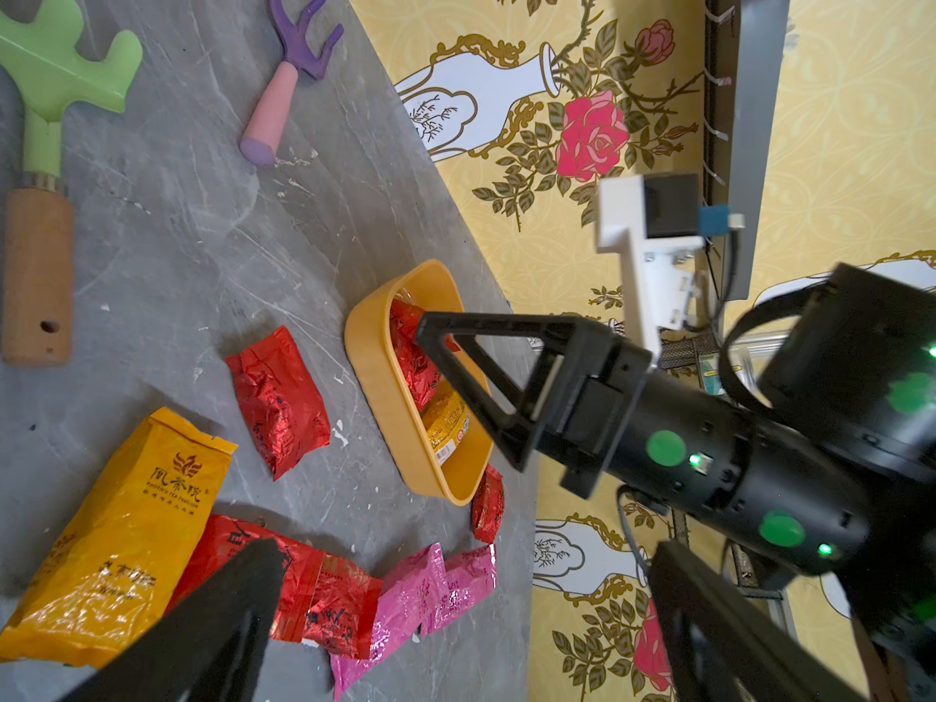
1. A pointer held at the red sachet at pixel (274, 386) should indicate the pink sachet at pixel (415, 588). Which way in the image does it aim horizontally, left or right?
right
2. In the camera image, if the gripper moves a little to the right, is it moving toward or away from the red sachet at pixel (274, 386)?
away from
